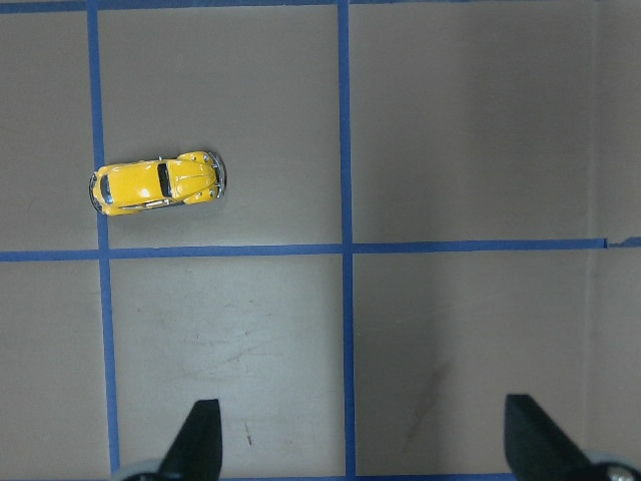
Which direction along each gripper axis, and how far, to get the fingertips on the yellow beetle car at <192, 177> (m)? left 0.135, up 0.086, forward 0.278
